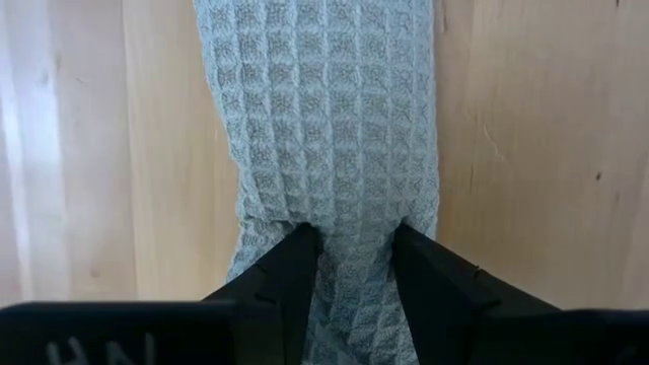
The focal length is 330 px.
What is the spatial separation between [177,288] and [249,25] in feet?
0.335

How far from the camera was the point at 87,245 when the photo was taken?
0.472ft

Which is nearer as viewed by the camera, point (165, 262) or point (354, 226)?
point (354, 226)

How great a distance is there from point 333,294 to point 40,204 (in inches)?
5.70

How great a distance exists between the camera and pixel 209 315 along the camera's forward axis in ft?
0.116

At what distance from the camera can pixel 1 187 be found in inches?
6.05

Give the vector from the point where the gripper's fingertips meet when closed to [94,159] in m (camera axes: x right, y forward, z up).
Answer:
(-0.106, 0.024, 0.030)

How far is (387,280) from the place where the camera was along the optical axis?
98 mm

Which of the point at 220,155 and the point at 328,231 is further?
the point at 220,155

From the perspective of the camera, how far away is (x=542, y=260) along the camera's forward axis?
98 millimetres

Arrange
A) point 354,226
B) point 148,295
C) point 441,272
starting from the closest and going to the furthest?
point 441,272 → point 354,226 → point 148,295

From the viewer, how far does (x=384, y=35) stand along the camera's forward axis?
0.276ft

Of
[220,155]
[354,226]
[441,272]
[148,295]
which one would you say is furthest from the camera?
[148,295]

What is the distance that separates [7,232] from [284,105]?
168mm

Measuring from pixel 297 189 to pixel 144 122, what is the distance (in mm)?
73

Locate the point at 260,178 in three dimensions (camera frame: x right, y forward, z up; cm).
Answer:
(-1.9, 9.1, 0.2)

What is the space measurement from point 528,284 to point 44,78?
0.645ft

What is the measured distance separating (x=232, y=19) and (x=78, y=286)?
14.2 cm

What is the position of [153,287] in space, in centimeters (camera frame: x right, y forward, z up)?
(-7.2, 13.4, -4.2)

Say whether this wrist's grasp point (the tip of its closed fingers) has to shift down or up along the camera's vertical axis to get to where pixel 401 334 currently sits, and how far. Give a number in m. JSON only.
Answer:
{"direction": "down", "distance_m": 0.027}

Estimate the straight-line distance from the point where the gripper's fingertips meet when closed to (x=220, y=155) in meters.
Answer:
0.056

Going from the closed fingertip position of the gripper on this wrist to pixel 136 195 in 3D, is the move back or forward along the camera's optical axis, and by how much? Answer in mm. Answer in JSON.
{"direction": "forward", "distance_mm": 21}

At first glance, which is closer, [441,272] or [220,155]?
[441,272]

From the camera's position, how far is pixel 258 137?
0.289 feet

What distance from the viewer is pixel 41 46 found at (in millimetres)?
131

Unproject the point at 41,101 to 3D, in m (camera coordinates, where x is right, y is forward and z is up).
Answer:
(-0.121, 0.137, 0.035)

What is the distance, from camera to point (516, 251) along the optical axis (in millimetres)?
99
